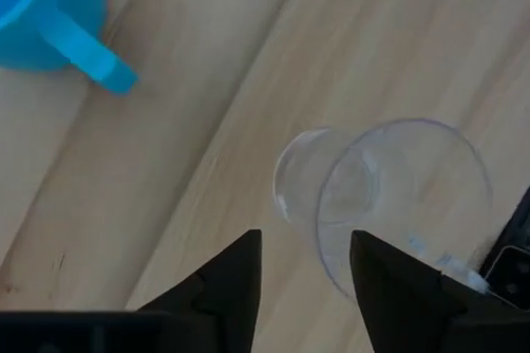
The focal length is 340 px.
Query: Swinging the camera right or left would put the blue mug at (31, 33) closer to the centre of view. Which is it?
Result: Left
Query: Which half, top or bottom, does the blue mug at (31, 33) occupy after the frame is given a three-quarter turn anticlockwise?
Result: Top
